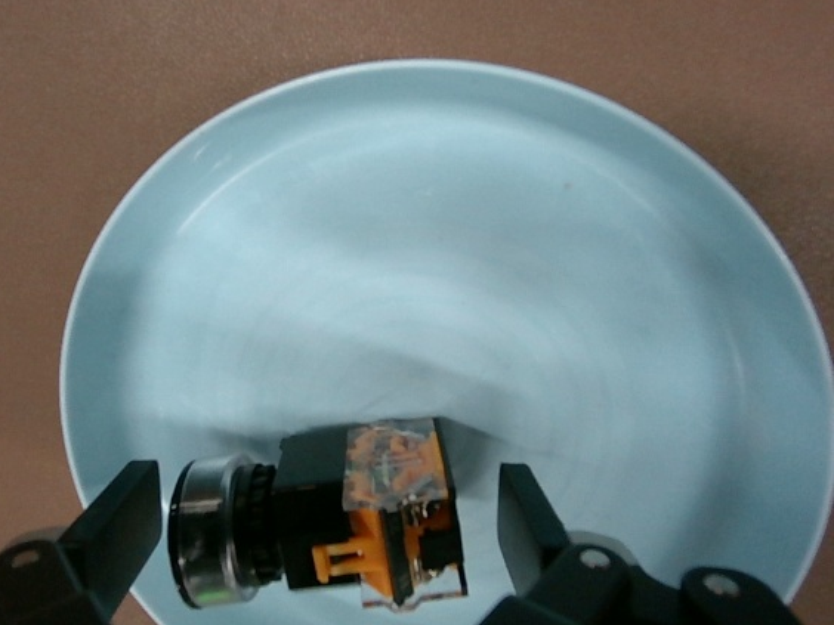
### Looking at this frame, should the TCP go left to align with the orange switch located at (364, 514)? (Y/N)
N.

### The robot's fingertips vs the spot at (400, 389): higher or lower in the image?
Lower.

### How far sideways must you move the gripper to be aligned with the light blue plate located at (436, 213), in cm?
2.7 right

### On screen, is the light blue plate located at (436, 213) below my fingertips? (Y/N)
N.

